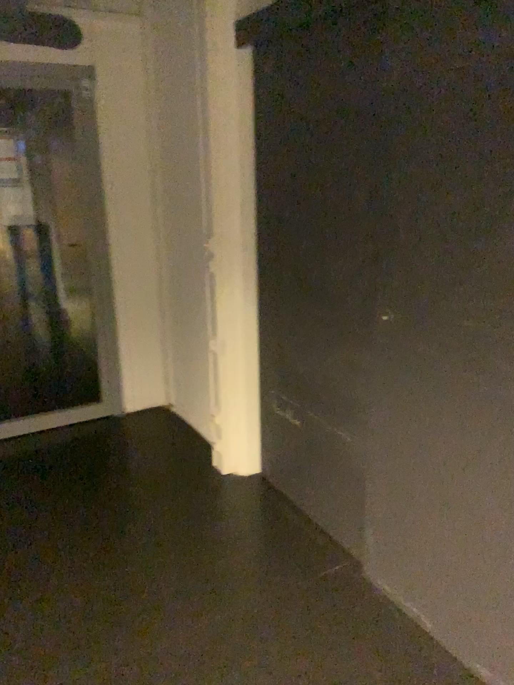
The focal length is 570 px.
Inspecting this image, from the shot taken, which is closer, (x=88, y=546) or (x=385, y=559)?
(x=385, y=559)

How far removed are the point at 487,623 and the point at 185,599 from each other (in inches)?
40.9

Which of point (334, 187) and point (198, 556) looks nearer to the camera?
point (334, 187)

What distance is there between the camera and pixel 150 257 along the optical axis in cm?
356

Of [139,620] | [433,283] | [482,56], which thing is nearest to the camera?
[482,56]

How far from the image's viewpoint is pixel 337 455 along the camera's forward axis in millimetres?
2289

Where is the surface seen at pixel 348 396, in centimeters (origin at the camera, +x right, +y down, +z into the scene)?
(35, 23, 216)

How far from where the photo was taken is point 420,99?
1.60 metres

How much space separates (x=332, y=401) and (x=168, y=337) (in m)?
1.60

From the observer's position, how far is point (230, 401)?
9.34ft

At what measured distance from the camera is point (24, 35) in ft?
9.68

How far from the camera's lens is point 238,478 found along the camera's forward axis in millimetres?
2936

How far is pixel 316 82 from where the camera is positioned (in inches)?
81.0

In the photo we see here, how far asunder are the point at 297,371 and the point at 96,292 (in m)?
1.64

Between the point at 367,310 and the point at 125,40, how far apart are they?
2.30 m

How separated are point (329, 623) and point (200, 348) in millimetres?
1606

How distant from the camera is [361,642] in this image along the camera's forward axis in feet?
6.26

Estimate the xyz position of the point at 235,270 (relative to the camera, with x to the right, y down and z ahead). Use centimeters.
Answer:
(-9, -30, 266)

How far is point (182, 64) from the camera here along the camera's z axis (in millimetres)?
2854

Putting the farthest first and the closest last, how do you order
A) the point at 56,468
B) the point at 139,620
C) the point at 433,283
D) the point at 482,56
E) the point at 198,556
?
the point at 56,468, the point at 198,556, the point at 139,620, the point at 433,283, the point at 482,56

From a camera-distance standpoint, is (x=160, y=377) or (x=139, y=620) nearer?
(x=139, y=620)

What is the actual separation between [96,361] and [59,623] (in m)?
1.89

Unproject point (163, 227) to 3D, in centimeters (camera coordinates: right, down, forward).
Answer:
(-55, -64, 341)
